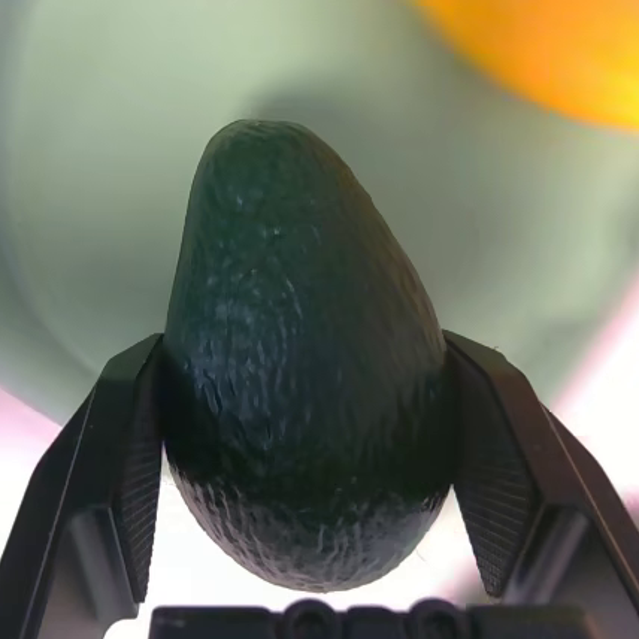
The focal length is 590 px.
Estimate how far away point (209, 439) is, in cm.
10.1
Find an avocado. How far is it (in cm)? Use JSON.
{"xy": [308, 402], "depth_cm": 9.4}
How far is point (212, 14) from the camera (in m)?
0.147
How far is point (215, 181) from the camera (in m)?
0.108
